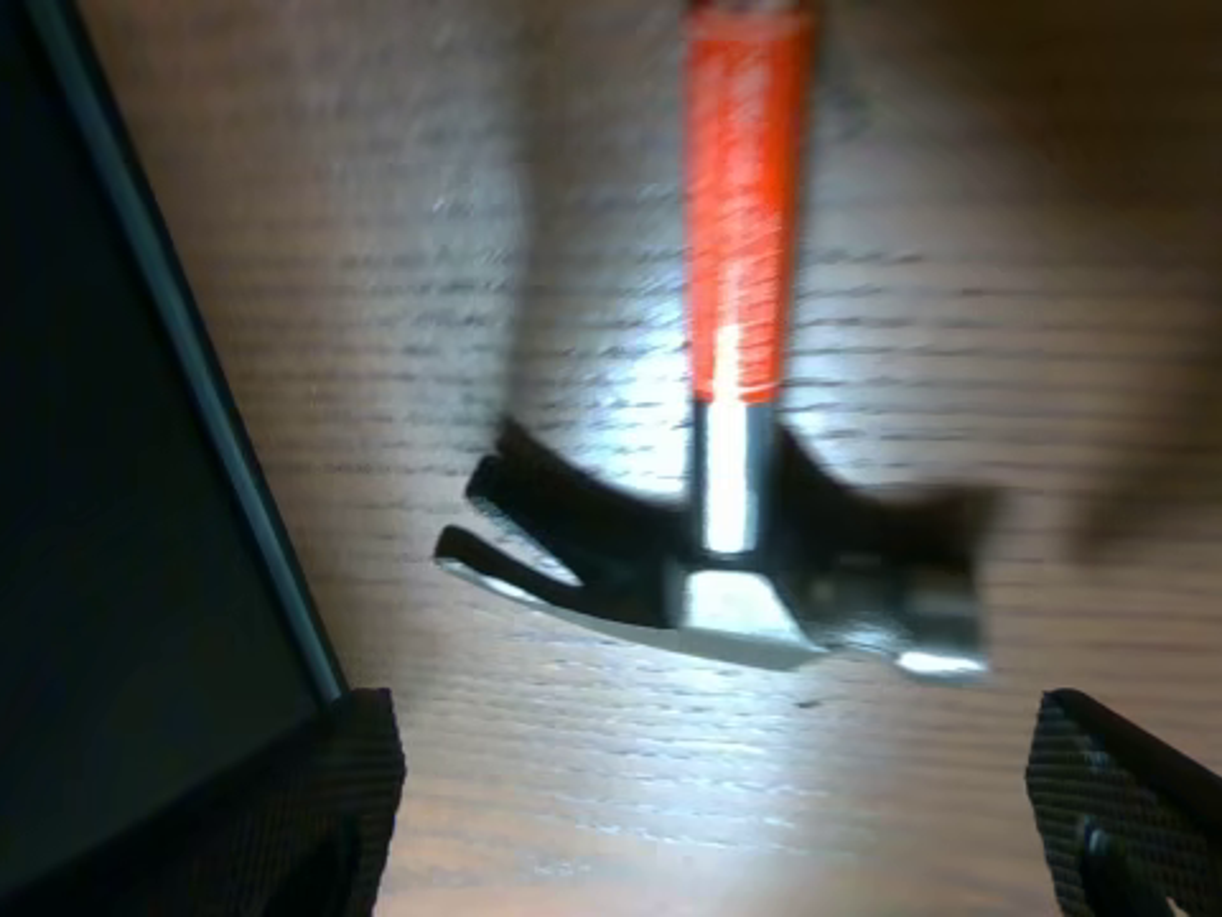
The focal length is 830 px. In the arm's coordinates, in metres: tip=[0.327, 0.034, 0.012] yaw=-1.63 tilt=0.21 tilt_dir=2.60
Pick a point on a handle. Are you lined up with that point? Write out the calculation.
Handle: pixel (749, 42)
Going straight down, the gripper lands at: (720, 662)
Error right in the picture ≈ 0.002 m
Error up in the picture ≈ 0.071 m
Picture right, in the arm's axes = (cos(yaw), sin(yaw)) = (cos(-1.63), sin(-1.63)) = (-0.059, -0.998)
Picture up, in the arm's axes = (-sin(yaw), cos(yaw)) = (0.998, -0.059)
Move = error right × picture right + error up × picture up = 0.002 × (-0.059, -0.998) + 0.071 × (0.998, -0.059) = (0.071, -0.006) m
New position = tip + move = (0.327, 0.034) + (0.071, -0.006) = (0.398, 0.028) m
Distance to move = √(0.071² + (-0.006)²) = 0.071 m
Lined up (within 0.02 m)? 0.071 ≥ 0.02, so no
